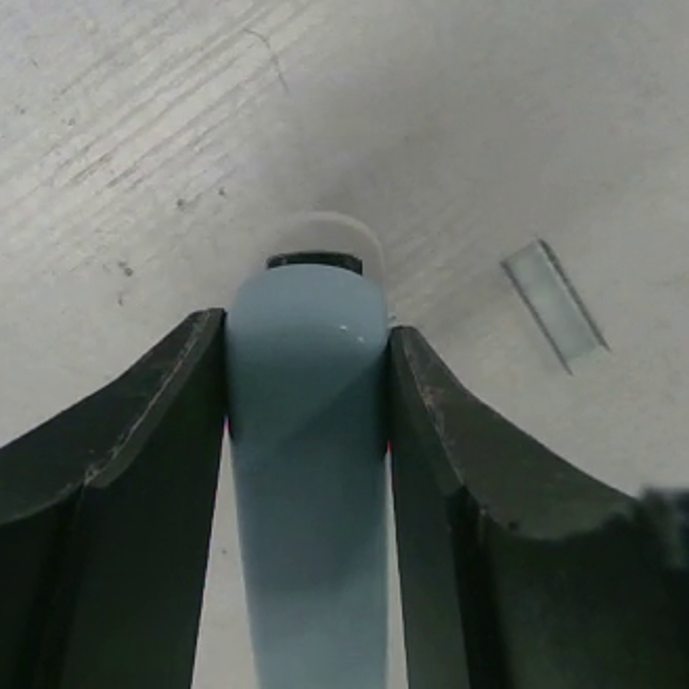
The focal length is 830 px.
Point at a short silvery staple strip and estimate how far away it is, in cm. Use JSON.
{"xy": [556, 302], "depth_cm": 22.8}
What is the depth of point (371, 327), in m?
0.135
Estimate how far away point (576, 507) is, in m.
0.069
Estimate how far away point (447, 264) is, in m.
0.226
